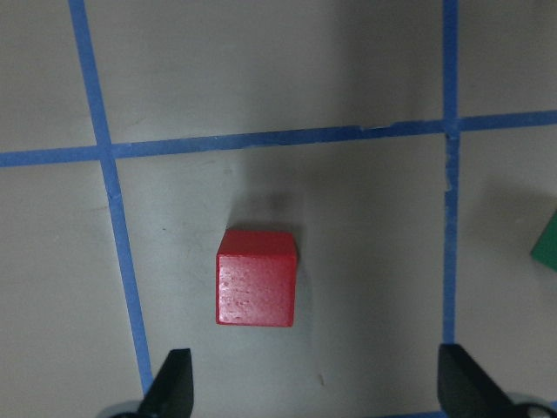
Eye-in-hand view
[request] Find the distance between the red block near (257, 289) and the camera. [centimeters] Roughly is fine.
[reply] about 24 centimeters
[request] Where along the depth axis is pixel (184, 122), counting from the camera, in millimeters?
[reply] about 263 millimeters
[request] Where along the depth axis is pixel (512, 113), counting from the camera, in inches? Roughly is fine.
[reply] about 11 inches
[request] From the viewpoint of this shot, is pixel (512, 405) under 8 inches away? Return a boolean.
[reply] true
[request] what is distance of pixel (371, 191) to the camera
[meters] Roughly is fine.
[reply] about 0.28 meters
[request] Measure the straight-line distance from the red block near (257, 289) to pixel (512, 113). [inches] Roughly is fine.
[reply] about 8 inches
